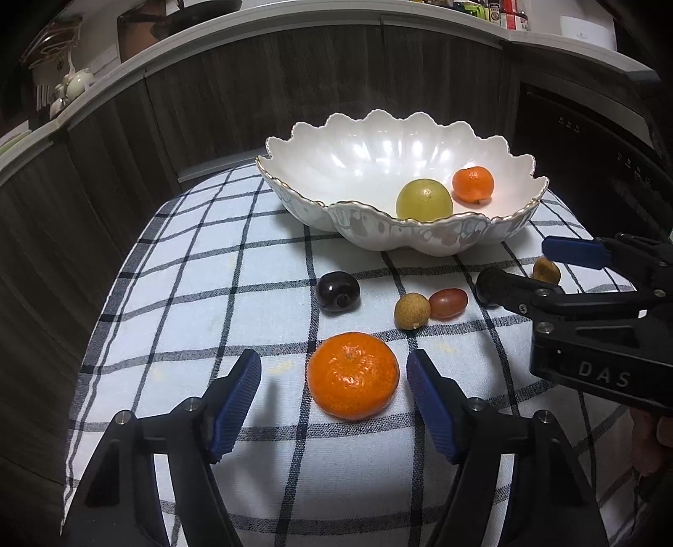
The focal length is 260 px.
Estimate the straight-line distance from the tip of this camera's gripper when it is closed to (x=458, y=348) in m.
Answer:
0.078

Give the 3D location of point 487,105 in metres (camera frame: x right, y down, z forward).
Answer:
(0.434, -0.512, 0.498)

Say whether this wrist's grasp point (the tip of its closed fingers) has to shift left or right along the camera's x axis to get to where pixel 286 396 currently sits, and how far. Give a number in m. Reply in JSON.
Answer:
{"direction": "left", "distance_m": 0.026}

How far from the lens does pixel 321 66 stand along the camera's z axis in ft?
1.423

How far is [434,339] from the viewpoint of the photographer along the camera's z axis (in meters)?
0.150

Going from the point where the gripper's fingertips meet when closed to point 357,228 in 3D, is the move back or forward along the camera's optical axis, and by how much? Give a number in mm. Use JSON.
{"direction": "forward", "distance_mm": 18}

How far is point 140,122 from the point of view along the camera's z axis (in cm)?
43.2

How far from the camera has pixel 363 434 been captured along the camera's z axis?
0.380ft

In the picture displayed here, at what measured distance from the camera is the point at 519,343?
0.449 ft

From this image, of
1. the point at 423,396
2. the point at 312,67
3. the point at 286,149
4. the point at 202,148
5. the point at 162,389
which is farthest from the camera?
the point at 202,148

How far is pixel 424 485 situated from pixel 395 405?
4.8 cm

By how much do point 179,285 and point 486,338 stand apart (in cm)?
24.2

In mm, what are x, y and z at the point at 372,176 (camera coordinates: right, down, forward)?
(47, -132, 289)

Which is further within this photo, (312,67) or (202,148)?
(202,148)

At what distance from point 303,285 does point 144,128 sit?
2.267 feet

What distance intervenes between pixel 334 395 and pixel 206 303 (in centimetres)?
12.9

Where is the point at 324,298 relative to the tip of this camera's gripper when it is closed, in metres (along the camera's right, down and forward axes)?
(-0.006, -0.028, 0.029)

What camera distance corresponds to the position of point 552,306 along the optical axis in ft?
0.234

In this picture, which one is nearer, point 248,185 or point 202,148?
point 248,185

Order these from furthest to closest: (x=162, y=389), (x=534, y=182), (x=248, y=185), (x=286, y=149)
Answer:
(x=248, y=185) > (x=286, y=149) > (x=534, y=182) > (x=162, y=389)

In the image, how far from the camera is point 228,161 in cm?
58.7

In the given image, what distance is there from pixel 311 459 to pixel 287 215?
21.7cm

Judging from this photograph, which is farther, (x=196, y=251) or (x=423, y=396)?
(x=196, y=251)

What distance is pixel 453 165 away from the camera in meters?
0.285

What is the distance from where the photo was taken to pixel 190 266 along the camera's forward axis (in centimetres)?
21.3

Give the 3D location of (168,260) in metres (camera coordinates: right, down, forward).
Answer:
(-0.168, -0.027, 0.222)

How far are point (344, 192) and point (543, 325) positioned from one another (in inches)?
9.36
